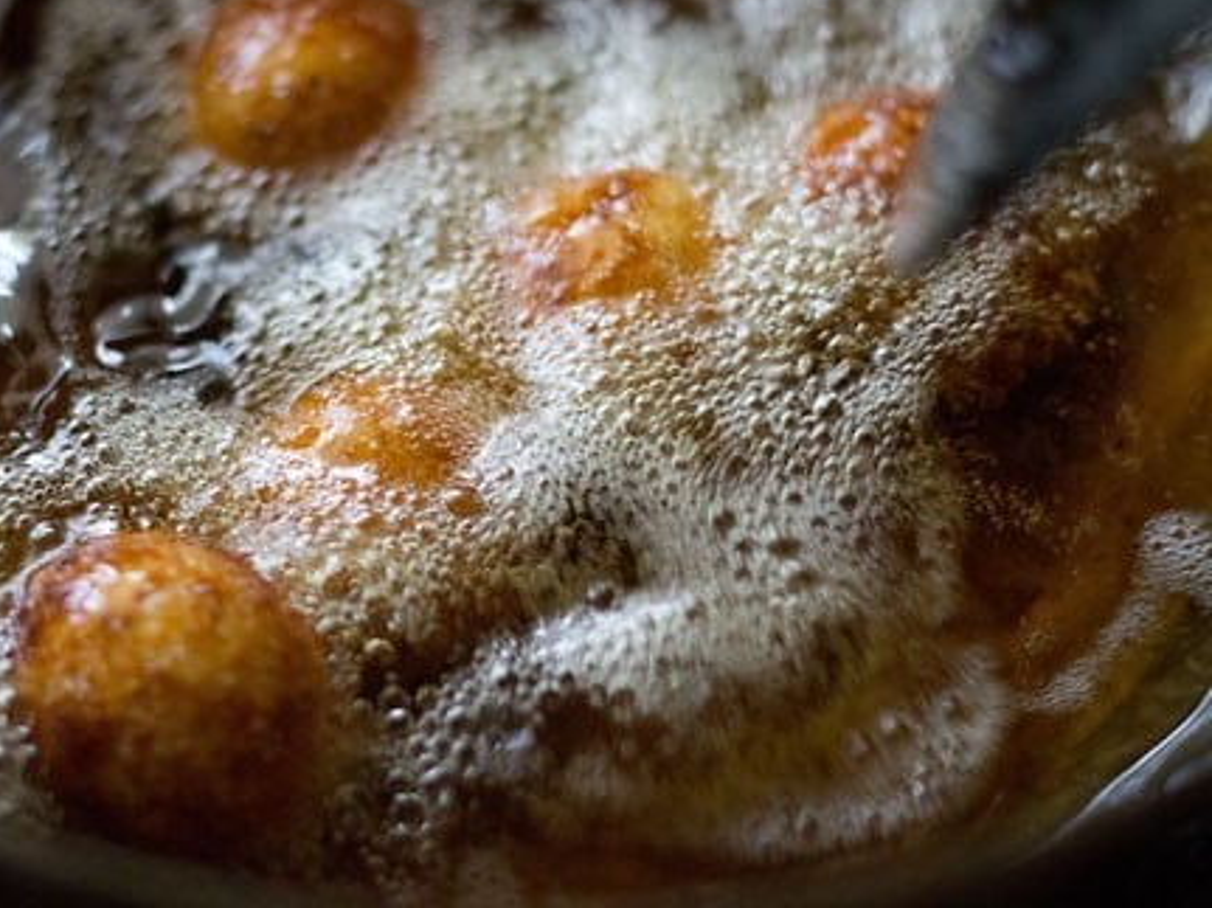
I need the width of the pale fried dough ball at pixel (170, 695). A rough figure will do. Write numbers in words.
Four centimetres

